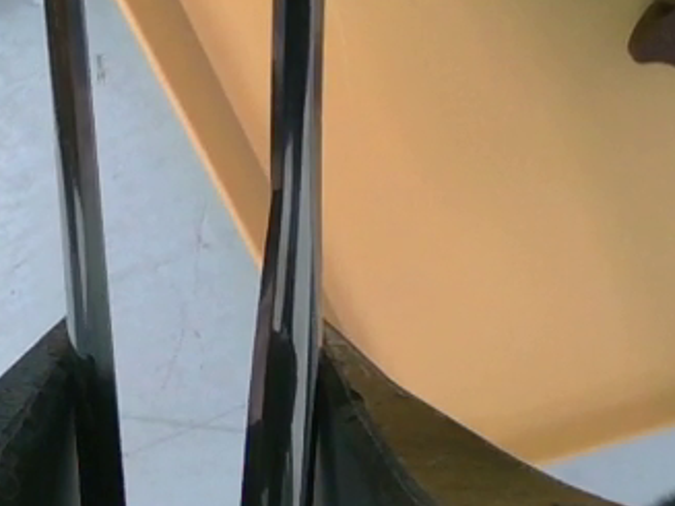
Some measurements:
Distance of the orange tray near (467, 199) from the lens? Answer: approx. 247 millimetres
Estimate how far the orange tray near (467, 199) lies from the spot at pixel (168, 436) in the physical scene. Answer: approx. 125 millimetres
the depth at the spot at pixel (137, 244)? Answer: approx. 246 millimetres
Which one is more distant from the lens: the spot at pixel (1, 463) or the spot at pixel (378, 191)? Answer: the spot at pixel (378, 191)
Estimate the true distance between the spot at pixel (137, 244) and the spot at pixel (1, 463). Answer: approx. 166 millimetres
Tell me if the spot at pixel (168, 436) is nearer to the camera than 700 millimetres. (Y/N) Answer: Y
What's the distance between the spot at pixel (515, 279) and the spot at pixel (378, 191)? Answer: approx. 51 millimetres
